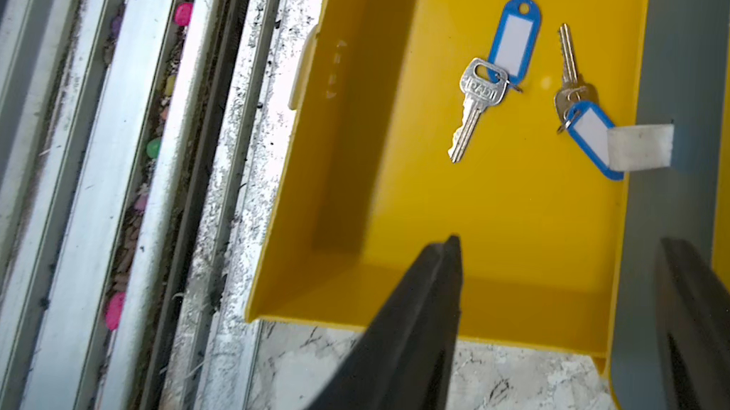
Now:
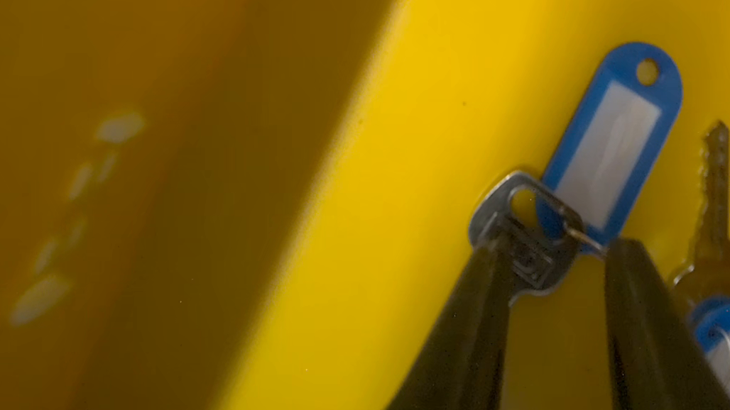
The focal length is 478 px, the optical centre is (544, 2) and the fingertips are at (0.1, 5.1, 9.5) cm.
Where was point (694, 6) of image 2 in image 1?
out of view
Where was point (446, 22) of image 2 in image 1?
[436, 6]
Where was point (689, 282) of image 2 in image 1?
[564, 95]
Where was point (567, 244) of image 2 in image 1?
[503, 84]
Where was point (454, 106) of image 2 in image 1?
[445, 38]
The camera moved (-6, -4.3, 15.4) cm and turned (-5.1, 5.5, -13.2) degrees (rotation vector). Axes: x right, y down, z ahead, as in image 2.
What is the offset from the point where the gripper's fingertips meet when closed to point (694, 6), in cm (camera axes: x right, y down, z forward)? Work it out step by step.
In image 1: out of view, so can't triangulate
Estimated depth ≈ 12.2 cm
Right of the camera = (x − centre x) × depth / focal length = (694 − 544) × 12.2 / 478 = 3.8 cm
Down from the camera = (y − centre y) × depth / focal length = (6 − 2) × 12.2 / 478 = 0.1 cm
From the fingertips = (right, down, depth) − fingertips = (3.8, 0.1, 12.2) − (0.1, 5.1, 9.5) = (3.7, -5.0, 2.7) cm
Would closing now pinch that exact spot? no
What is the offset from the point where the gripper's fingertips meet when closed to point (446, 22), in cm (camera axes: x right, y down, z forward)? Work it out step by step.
In image 1: (436, 6)
Lens distortion: small
Without the rotation = (436, 6) rotated by (5.1, -5.5, 13.2) degrees = (393, -68)
Parallax in y = -68 − 22 = -90 px
Pixels from centre = -68 − 2 = -70 px
Depth = (focal length × move down − pixels from centre × move ahead) / parallax = (478 × (-4.3) − (-70) × 15.4) / (-90) = (-2055.4 − (-1078)) / (-90) = -977.4 / (-90) = 10.9 cm
Right of the camera = (x − centre x) × depth / focal length = (446 − 544) × 10.9 / 478 = -2.2 cm
Down from the camera = (y − centre y) × depth / focal length = (22 − 2) × 10.9 / 478 = 0.5 cm
From the fingertips = (right, down, depth) − fingertips = (-2.2, 0.5, 10.9) − (0.1, 5.1, 9.5) = (-2.3, -4.6, 1.4) cm
Would closing now pinch that exact spot? no
